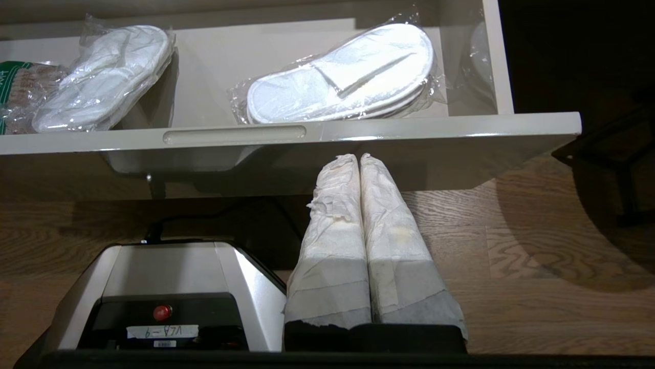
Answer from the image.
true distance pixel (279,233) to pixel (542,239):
643 millimetres
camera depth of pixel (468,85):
387 millimetres
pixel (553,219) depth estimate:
796 millimetres
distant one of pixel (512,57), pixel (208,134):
Pixel (512,57)
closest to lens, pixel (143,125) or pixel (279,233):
Pixel (143,125)
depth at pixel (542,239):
788 millimetres
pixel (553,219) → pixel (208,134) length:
841 millimetres
